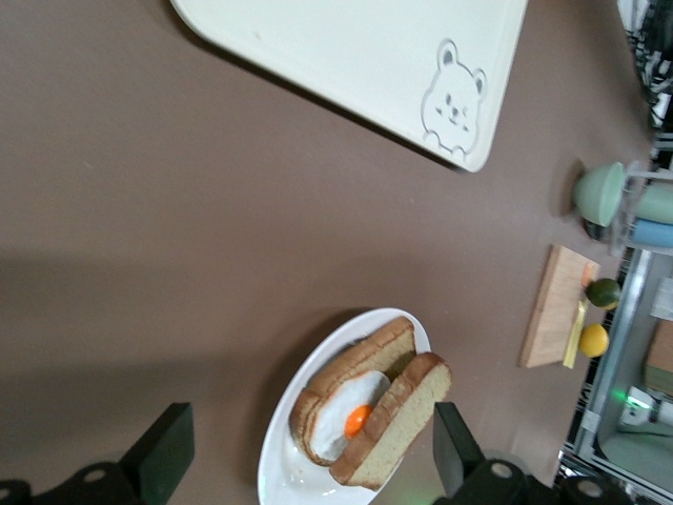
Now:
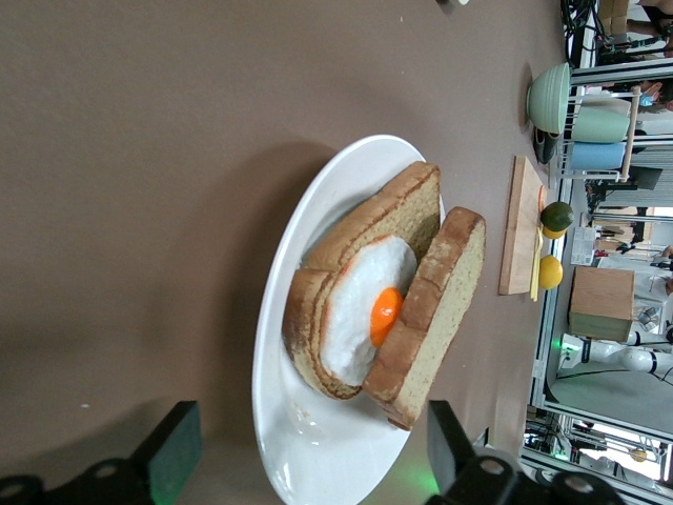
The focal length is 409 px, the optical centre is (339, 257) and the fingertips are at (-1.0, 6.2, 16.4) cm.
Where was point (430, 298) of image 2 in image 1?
[383, 421]
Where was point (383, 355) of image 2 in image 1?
[346, 451]
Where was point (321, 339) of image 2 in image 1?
[310, 434]
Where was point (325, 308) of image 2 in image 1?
[314, 418]
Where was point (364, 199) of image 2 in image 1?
[357, 341]
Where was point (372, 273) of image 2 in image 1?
[350, 396]
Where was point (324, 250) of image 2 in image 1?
[320, 381]
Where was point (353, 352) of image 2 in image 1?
[331, 444]
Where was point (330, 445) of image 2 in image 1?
[315, 494]
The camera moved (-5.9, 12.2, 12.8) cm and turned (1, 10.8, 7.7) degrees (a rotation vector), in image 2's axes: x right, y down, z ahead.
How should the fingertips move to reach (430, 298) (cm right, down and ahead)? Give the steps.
Match in image 1: (383, 421)
Lens distortion: small
With the camera's turn undone = (383, 421) rotated by (-1, -10.8, -7.7) degrees = (328, 426)
Parallax in y = 426 - 298 = 128 px
Pixels from centre = 426 - 257 = 169 px
Depth = (focal length · move down - pixels from centre · move ahead) / parallax = (409 · 12.2 - 169 · 12.8) / 128 = (4989.8 - 2163.2) / 128 = 2826.6 / 128 = 22.1 cm
Right of the camera = (x - centre x) · depth / focal length = (430 - 339) · 22.1 / 409 = 4.9 cm
Down from the camera = (y - centre y) · depth / focal length = (298 - 257) · 22.1 / 409 = 2.2 cm
Offset = (right, down, depth) - fingertips = (4.9, 2.2, 22.1) - (-1.0, 6.2, 16.4) = (5.9, -4.0, 5.7) cm
Between the fingers? no
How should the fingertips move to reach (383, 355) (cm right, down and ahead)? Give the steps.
Match in image 1: (346, 451)
Lens distortion: small
With the camera's turn undone = (346, 451) rotated by (-1, -10.8, -7.7) degrees = (295, 464)
Parallax in y = 464 - 355 = 109 px
Pixels from centre = 464 - 257 = 207 px
Depth = (focal length · move down - pixels from centre · move ahead) / parallax = (409 · 12.2 - 207 · 12.8) / 109 = (4989.8 - 2649.6) / 109 = 2340.2 / 109 = 21.5 cm
Right of the camera = (x - centre x) · depth / focal length = (383 - 339) · 21.5 / 409 = 2.3 cm
Down from the camera = (y - centre y) · depth / focal length = (355 - 257) · 21.5 / 409 = 5.2 cm
Offset = (right, down, depth) - fingertips = (2.3, 5.2, 21.5) - (-1.0, 6.2, 16.4) = (3.3, -1.0, 5.1) cm
Between the fingers? no
